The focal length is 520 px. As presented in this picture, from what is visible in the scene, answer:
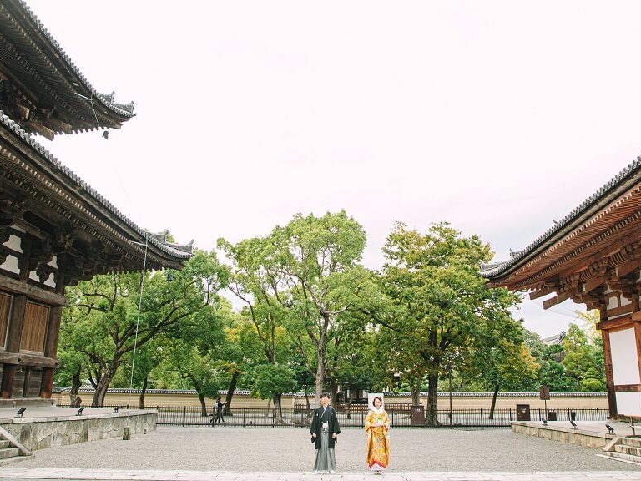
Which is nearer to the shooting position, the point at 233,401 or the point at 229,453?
the point at 229,453

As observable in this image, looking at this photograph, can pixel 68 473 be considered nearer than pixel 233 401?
Yes

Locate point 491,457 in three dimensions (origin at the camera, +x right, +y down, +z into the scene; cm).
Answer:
(392, 497, 1175)

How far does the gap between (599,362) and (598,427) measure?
27699 mm

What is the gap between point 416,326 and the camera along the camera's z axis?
984 inches

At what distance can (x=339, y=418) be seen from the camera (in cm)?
2914

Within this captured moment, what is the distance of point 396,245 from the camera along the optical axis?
28462mm

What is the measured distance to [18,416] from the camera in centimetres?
1072

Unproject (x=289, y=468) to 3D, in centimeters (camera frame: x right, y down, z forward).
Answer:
(-56, 418, 955)

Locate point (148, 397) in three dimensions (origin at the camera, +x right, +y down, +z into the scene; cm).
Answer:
(-1190, 1097, 3677)

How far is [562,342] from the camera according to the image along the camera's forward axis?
138ft

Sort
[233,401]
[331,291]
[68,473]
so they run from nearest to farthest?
[68,473] → [331,291] → [233,401]

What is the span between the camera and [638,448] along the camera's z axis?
1026cm

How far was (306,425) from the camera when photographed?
25932 mm

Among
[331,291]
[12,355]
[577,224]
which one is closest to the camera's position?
[577,224]

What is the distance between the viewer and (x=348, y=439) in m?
17.6

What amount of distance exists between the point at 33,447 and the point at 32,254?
5.48 meters

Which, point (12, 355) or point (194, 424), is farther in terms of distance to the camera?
point (194, 424)

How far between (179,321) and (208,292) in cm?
191

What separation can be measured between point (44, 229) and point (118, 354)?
13.0 m

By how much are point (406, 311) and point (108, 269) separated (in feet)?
45.2

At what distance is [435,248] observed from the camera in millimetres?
27697

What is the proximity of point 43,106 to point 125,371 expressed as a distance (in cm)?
2210
